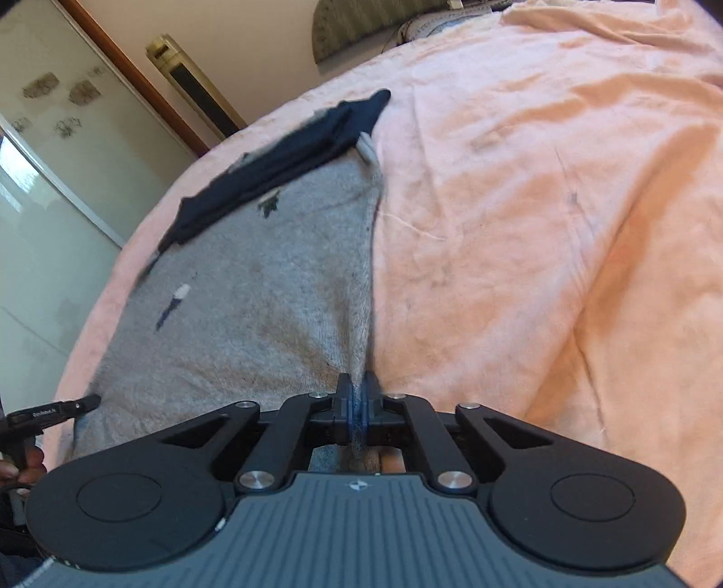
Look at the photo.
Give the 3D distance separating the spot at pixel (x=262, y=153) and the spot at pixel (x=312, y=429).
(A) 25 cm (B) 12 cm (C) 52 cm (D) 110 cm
(C) 52 cm
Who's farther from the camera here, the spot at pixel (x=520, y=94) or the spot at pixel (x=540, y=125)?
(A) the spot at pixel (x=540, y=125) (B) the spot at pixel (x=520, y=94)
(B) the spot at pixel (x=520, y=94)
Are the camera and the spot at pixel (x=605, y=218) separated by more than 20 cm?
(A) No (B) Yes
(A) No
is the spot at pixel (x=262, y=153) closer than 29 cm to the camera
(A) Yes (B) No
(B) No
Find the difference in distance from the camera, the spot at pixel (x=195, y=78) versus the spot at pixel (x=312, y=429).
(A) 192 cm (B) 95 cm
(B) 95 cm
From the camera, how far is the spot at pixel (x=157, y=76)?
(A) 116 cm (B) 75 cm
(A) 116 cm
